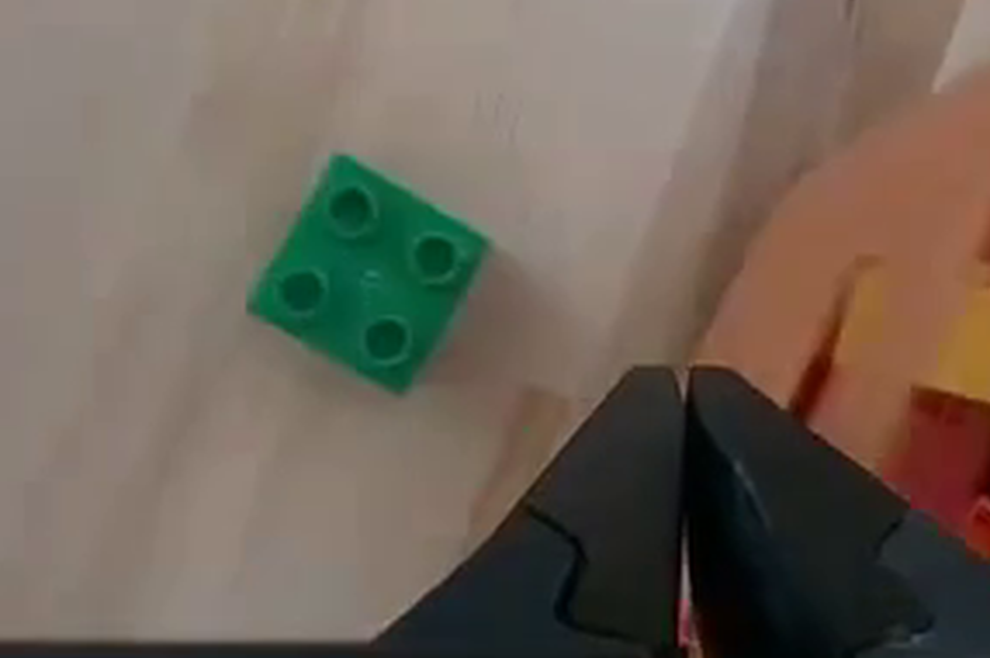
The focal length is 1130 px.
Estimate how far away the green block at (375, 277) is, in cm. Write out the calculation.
Real size ~ 3.2 cm
Edges: (291, 228), (452, 323)
Size in the image = sqrt((452 - 291)**2 + (323 - 228)**2) = 187 px
Distance = focal length * real size / size in the image = 1130 * 3.2 / 187 = 19.3 cm
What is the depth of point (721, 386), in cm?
10.0
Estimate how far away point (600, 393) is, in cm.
22.1
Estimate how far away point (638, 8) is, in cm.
22.0
